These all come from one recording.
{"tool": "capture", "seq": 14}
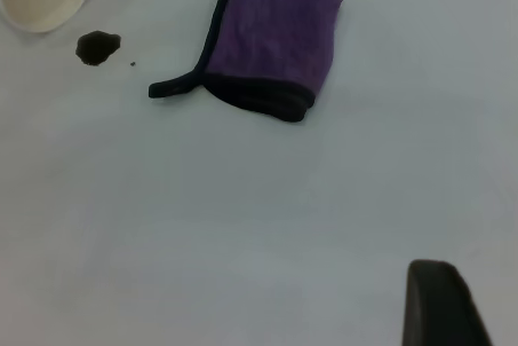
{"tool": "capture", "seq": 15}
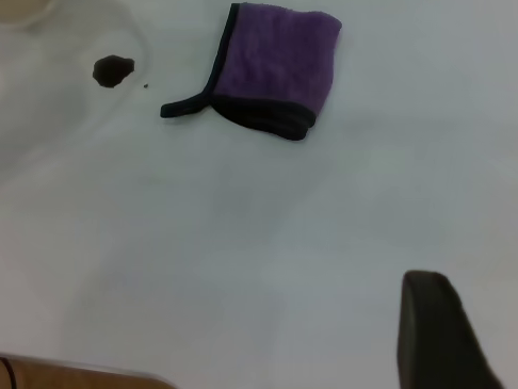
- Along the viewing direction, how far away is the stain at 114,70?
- 61.2 cm.
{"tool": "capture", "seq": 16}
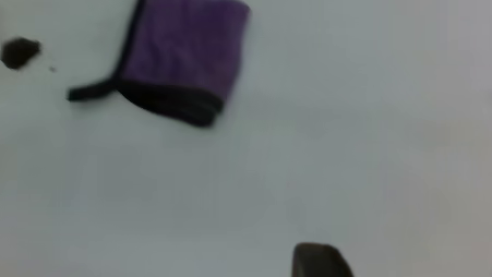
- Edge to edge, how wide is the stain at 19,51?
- 3.6 cm.
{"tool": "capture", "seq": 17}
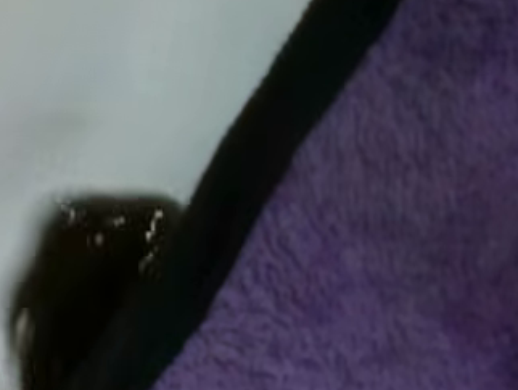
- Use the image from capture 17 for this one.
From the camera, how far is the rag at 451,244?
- 13.5 cm.
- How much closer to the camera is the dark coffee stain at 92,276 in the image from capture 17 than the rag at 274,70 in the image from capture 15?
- 44.2 cm.
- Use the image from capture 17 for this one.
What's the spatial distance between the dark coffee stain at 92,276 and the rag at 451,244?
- 5.0 cm.
